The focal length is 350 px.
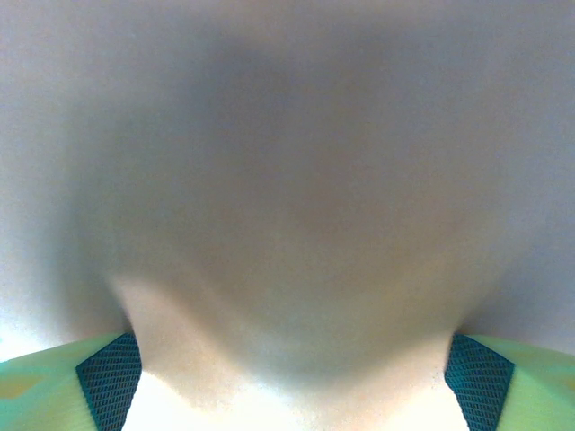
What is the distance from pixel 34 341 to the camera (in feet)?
0.304

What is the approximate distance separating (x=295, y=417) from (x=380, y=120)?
0.084 meters

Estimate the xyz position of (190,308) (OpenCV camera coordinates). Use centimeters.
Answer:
(-2.4, 2.2, 8.8)

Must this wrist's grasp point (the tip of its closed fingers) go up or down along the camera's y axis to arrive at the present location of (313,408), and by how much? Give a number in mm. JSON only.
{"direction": "down", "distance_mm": 19}

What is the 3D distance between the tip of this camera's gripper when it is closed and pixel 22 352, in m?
0.073

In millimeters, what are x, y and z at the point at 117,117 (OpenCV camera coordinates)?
(-35, -21, 71)

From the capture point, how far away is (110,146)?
0.241 feet

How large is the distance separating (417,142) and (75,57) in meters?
0.070

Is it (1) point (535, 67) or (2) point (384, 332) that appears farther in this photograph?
(2) point (384, 332)

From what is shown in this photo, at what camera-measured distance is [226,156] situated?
2.91 inches

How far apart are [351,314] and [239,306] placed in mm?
28

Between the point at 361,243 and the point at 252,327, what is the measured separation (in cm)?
3.5

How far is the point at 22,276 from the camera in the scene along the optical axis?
8.5cm

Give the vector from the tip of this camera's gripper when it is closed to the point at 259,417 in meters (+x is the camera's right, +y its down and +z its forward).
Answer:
(-0.010, 0.023, 0.008)

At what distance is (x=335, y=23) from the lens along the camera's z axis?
6.4 centimetres

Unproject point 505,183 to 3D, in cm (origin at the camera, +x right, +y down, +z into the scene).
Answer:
(4.6, -0.8, 7.5)

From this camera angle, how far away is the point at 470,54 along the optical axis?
2.59 inches

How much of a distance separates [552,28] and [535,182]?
0.097 ft

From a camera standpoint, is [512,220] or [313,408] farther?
[313,408]

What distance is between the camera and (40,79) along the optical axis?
0.069 m

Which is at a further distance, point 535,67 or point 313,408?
point 313,408

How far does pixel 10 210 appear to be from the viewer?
79mm

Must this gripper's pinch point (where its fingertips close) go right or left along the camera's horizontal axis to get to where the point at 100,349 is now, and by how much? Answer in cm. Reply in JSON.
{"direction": "left", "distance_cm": 4.3}

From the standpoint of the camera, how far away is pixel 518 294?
85mm

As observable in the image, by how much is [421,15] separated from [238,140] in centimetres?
4.1
